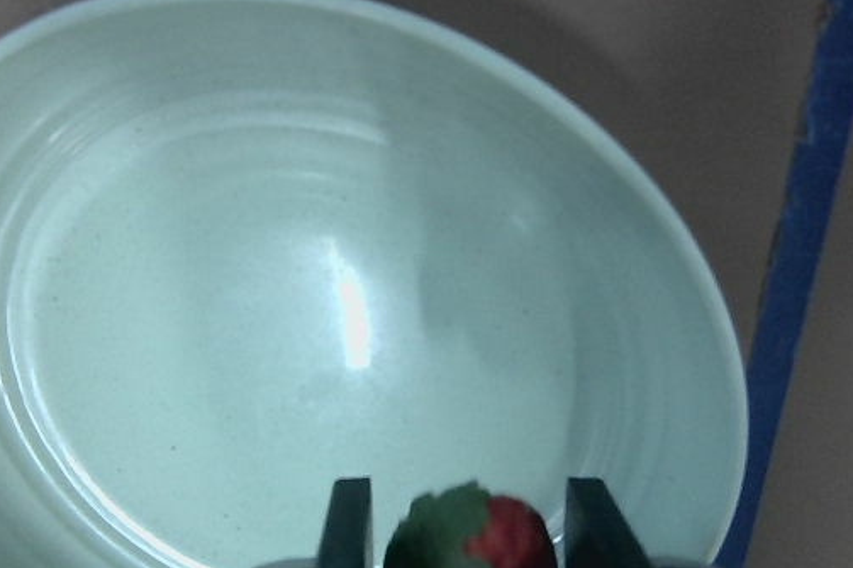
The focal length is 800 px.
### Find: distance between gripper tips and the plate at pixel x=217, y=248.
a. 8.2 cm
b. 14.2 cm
a

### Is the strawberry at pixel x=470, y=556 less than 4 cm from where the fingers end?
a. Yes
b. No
a

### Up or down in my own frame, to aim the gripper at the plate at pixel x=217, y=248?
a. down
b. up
b

